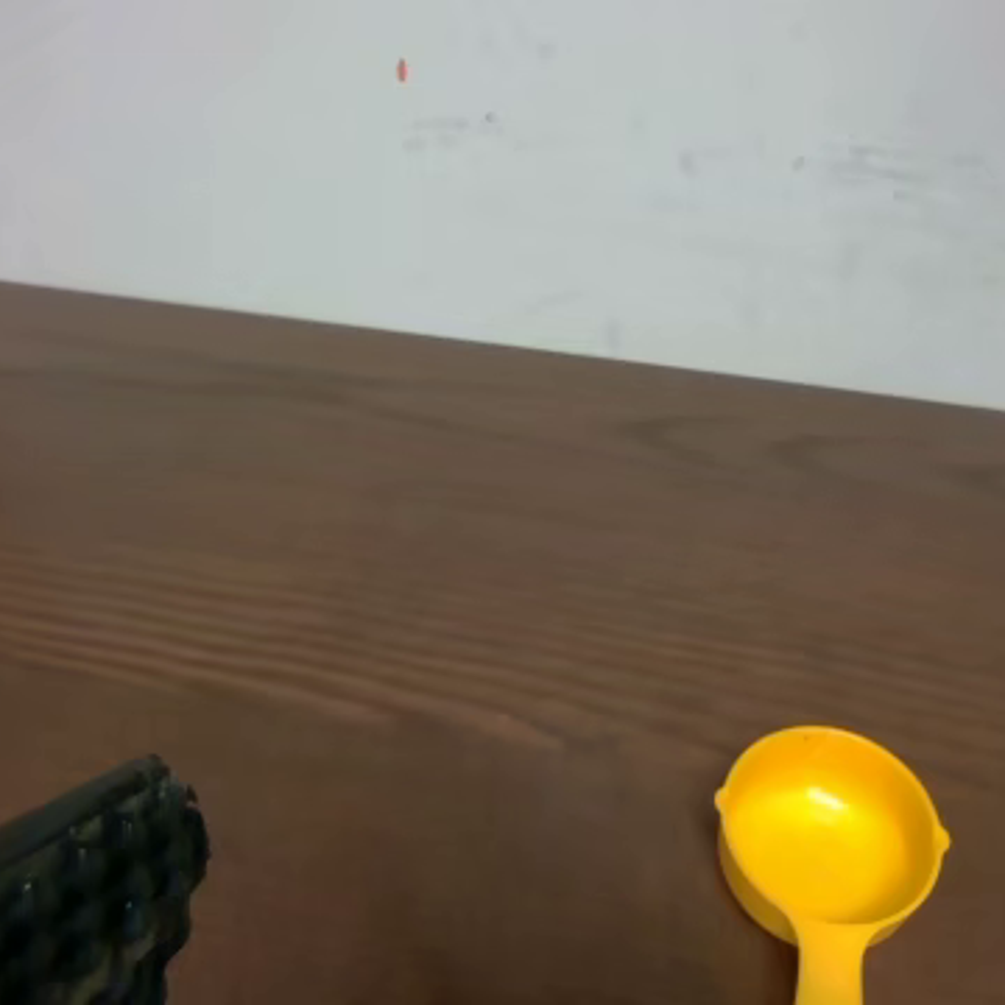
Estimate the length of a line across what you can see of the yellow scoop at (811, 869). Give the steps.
Real span ≈ 6.4 cm
Endpoints: (747, 906), (929, 802)
Span in pixels = √((929 - 747)² + (906 - 802)²) = 210 px
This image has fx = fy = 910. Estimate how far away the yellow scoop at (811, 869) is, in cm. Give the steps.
Depth = focal length · real span / span in pixels = 910 · 6.4 / 210 = 27.7 cm
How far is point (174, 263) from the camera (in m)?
0.609
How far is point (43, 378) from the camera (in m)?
0.517
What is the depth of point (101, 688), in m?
0.321
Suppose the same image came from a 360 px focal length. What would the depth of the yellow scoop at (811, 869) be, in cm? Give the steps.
Depth = focal length · real span / span in pixels = 360 · 6.4 / 210 = 11.0 cm
